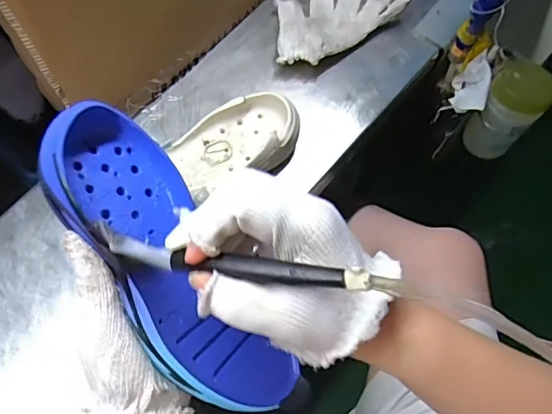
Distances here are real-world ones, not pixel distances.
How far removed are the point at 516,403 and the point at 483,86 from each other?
494 mm

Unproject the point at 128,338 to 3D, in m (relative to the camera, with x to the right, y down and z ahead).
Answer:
(-0.090, 0.080, 0.305)

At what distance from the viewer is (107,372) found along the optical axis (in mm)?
295

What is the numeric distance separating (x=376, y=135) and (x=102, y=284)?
3.837 ft

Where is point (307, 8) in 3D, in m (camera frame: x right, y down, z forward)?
(0.038, -0.252, 0.663)

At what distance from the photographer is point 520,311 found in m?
1.359

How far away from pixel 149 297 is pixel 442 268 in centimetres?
40.5

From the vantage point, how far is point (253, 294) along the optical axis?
26.4 centimetres

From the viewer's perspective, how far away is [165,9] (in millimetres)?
553

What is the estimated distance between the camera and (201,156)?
0.561 meters

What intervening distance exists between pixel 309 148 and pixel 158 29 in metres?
0.212

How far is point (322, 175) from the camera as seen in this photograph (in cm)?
57.2

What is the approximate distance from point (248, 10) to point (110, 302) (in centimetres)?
46.9

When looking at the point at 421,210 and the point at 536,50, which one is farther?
the point at 421,210

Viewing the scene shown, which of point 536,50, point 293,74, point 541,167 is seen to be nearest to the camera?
point 293,74

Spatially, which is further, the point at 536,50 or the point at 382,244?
the point at 536,50

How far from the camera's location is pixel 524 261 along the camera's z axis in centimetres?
130.0

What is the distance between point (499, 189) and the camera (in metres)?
1.276

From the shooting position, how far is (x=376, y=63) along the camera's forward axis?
2.111 ft

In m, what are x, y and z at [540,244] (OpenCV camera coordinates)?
(0.611, 0.090, 1.241)

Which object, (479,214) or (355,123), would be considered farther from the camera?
(479,214)

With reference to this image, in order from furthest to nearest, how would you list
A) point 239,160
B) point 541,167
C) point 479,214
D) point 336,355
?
point 479,214 → point 541,167 → point 239,160 → point 336,355

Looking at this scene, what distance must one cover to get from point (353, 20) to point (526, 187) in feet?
2.491
